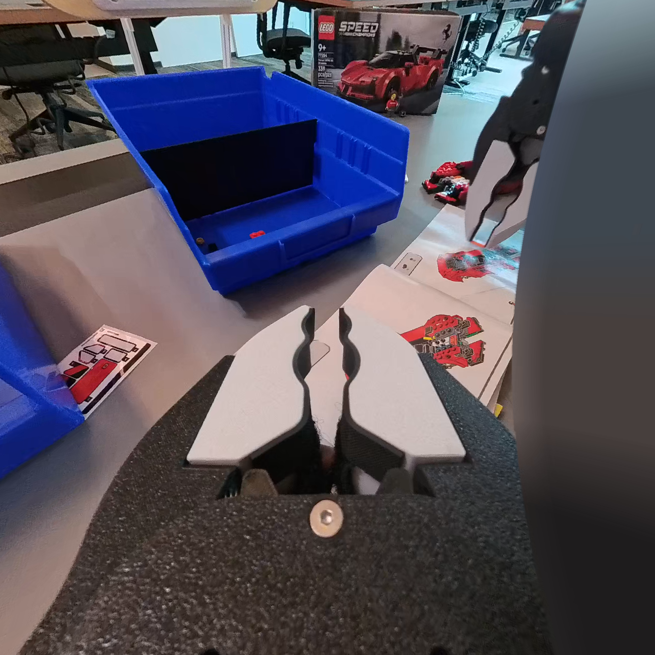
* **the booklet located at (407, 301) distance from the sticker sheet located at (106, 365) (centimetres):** 23.8
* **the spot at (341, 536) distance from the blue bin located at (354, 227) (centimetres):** 25.7
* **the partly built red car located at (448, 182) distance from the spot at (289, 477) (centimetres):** 41.0
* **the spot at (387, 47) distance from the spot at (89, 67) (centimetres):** 463.9
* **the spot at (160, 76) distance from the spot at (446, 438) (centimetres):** 46.9
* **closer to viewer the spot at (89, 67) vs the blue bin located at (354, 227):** blue bin located at (354, 227)
